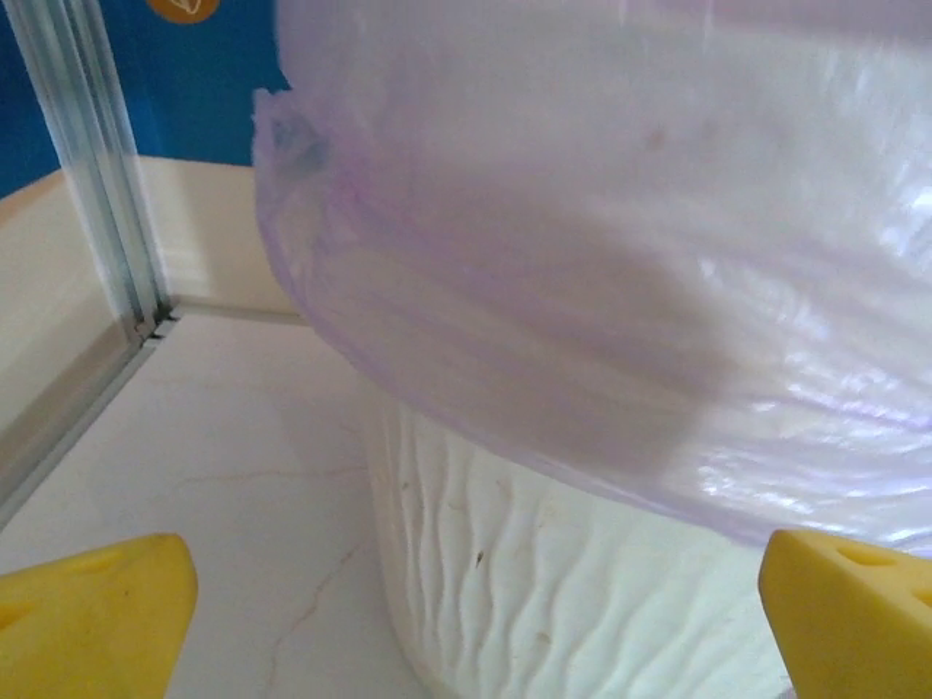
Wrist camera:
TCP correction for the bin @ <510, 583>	10 millimeters to the right, 58 millimeters down
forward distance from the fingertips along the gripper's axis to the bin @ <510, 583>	48 millimeters
